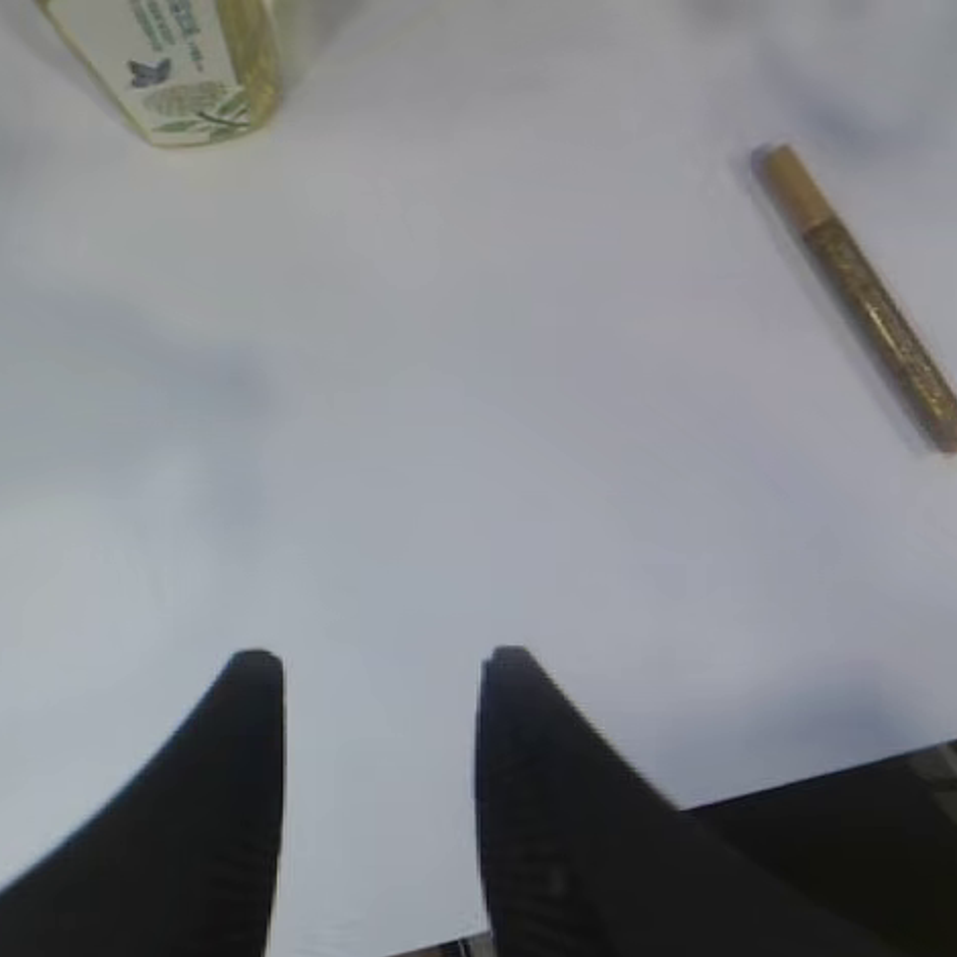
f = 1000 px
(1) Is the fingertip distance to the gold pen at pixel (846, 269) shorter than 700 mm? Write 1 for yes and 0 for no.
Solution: 1
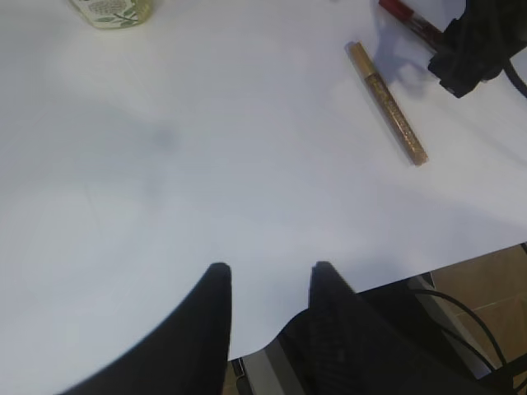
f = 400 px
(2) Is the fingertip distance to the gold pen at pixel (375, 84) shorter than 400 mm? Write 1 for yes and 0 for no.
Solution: 1
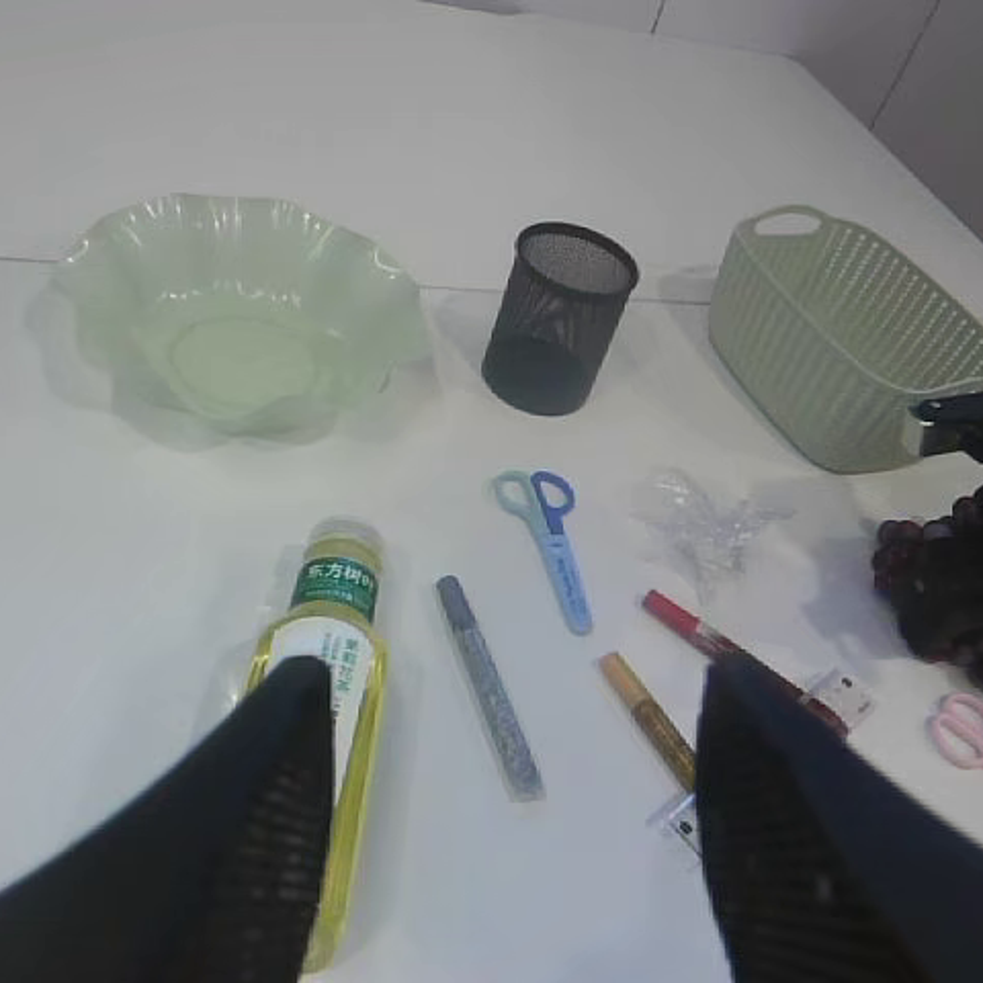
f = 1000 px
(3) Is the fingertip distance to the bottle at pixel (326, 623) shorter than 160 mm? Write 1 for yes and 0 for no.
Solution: 0
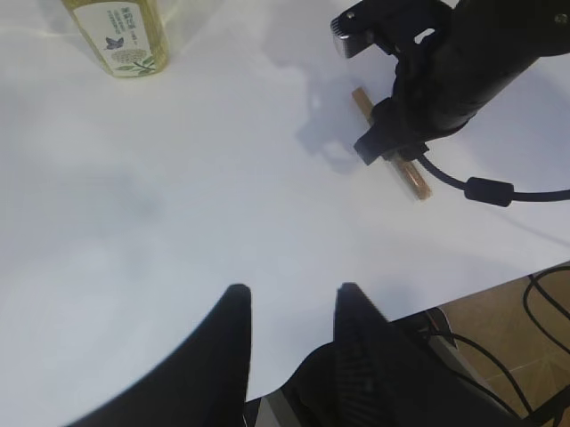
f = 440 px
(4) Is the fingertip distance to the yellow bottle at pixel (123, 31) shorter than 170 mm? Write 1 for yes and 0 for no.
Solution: 0
